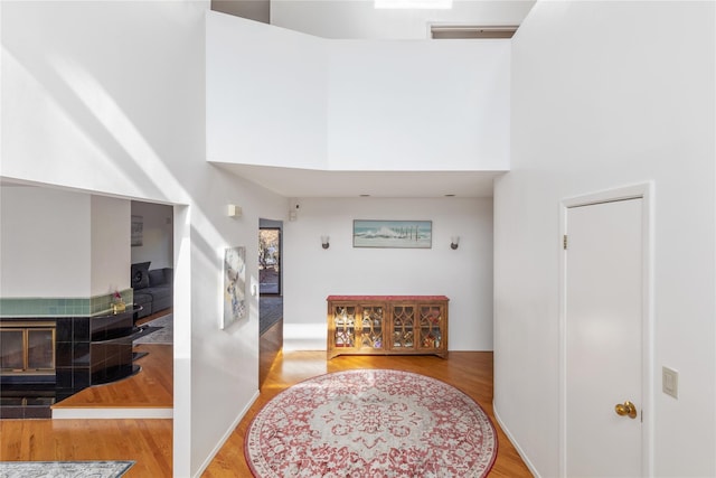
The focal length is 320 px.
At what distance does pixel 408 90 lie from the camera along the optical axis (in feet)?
9.26

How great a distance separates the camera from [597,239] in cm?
166

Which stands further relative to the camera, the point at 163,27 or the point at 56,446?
the point at 56,446

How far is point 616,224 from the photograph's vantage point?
5.00ft

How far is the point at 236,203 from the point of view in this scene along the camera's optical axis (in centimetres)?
305

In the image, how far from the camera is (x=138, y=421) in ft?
9.92

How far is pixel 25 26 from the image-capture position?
1.21 metres

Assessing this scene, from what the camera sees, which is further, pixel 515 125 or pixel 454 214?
pixel 454 214

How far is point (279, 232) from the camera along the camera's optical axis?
31.9ft

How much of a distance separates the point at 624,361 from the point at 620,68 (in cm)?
138

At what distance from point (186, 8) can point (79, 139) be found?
1438 millimetres

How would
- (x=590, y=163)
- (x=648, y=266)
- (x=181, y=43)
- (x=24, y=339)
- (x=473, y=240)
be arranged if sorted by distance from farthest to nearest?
(x=473, y=240) → (x=24, y=339) → (x=181, y=43) → (x=590, y=163) → (x=648, y=266)

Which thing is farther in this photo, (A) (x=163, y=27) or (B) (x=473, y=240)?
(B) (x=473, y=240)

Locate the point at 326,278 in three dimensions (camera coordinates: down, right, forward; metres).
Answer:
(0.61, -0.50, 4.98)

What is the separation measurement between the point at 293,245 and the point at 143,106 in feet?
10.7

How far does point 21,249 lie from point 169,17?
307 cm

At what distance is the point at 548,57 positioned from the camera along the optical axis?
2.16 meters

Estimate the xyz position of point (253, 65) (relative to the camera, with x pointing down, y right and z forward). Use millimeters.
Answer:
(-1403, -846, 2574)

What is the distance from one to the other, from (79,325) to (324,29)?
445 centimetres

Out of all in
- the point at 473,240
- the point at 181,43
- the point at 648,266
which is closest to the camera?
the point at 648,266

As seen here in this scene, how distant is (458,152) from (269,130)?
1.65 m

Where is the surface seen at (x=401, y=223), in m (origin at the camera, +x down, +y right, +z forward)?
(-0.24, 0.67, 4.95)

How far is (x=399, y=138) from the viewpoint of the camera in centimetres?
285
